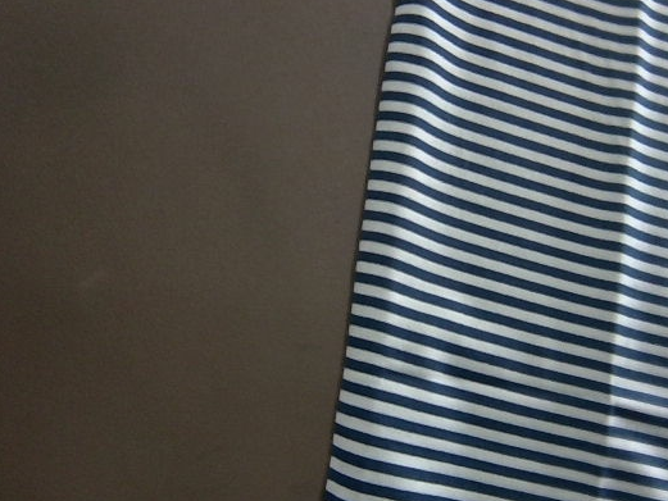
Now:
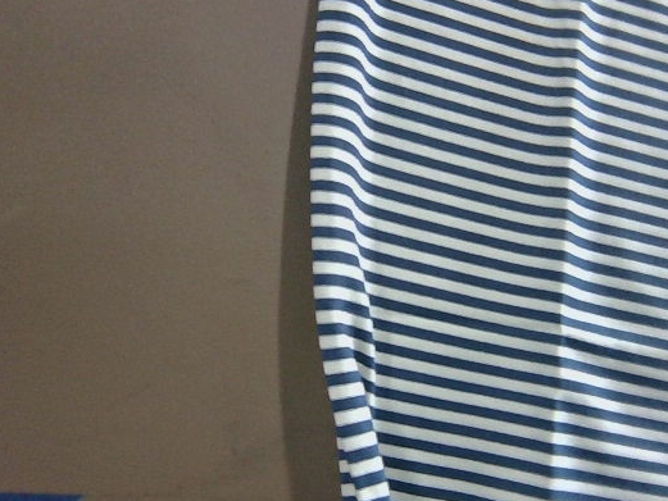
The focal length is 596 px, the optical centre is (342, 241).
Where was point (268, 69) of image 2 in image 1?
[339, 139]
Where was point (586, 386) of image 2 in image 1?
[637, 455]
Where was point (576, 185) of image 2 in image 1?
[628, 259]
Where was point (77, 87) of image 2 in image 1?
[158, 155]
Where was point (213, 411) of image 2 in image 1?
[281, 473]
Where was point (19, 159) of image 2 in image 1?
[102, 224]
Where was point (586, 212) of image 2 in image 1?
[639, 283]
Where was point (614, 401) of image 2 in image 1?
[666, 470]
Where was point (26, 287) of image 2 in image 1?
[106, 349]
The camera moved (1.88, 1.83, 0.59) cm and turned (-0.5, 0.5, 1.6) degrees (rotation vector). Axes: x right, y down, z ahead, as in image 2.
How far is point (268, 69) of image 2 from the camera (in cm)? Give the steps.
In image 1: (339, 139)
Lens distortion: small
Corrected for the turn = (339, 139) rotated by (0.5, -0.5, -1.6) degrees = (331, 134)
Disparity in y = 134 - 69 = 65 px
Pixels from centre = 134 - 241 = -107 px
Depth = (focal length · move down - pixels from centre · move ahead) / disparity = (596 · 1.83 - (-107) · 0.59) / 65 = (1090.68 - (-63.13)) / 65 = 1153.81 / 65 = 17.8 cm
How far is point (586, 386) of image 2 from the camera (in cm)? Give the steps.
In image 1: (637, 455)
Lens distortion: small
Corrected for the turn = (637, 455) rotated by (0.5, -0.5, -1.6) degrees = (635, 440)
Disparity in y = 440 - 386 = 54 px
Pixels from centre = 440 - 241 = 199 px
Depth = (focal length · move down - pixels from centre · move ahead) / disparity = (596 · 1.83 - 199 · 0.59) / 54 = (1090.68 - 117.41) / 54 = 973.27 / 54 = 18.0 cm
